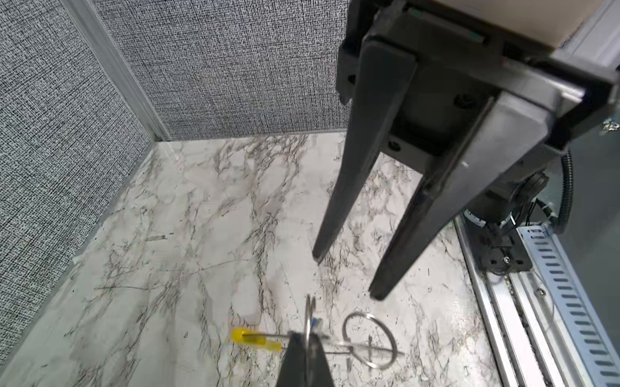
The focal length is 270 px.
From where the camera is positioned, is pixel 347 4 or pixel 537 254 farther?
pixel 347 4

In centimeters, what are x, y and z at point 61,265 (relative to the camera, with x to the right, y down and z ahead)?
(-49.4, 13.5, 50.9)

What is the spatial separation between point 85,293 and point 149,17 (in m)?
0.54

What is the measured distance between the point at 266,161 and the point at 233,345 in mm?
368

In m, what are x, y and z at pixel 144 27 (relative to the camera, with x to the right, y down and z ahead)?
(-0.368, -0.344, 0.585)

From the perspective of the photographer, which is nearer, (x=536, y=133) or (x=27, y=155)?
(x=536, y=133)

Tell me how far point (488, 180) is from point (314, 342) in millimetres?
78

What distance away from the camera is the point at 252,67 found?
2.067ft

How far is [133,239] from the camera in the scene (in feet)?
1.72

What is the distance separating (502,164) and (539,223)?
47.1cm

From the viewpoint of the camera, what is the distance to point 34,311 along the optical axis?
46.1 cm

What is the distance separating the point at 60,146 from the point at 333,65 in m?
0.60

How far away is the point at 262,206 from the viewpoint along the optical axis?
0.54 meters

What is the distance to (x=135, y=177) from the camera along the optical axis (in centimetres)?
64.3

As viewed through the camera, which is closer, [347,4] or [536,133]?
[536,133]

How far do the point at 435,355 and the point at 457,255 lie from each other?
0.15 meters

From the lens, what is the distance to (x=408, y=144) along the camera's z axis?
139 millimetres

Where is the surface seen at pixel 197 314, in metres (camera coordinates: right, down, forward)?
(-0.179, 0.180, 0.411)

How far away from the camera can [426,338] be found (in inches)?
14.04

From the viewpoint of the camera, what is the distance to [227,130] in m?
0.77

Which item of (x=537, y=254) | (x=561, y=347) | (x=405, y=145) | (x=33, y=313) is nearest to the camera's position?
(x=405, y=145)

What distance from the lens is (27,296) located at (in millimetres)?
456

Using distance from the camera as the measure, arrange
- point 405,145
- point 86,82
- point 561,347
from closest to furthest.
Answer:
1. point 405,145
2. point 561,347
3. point 86,82
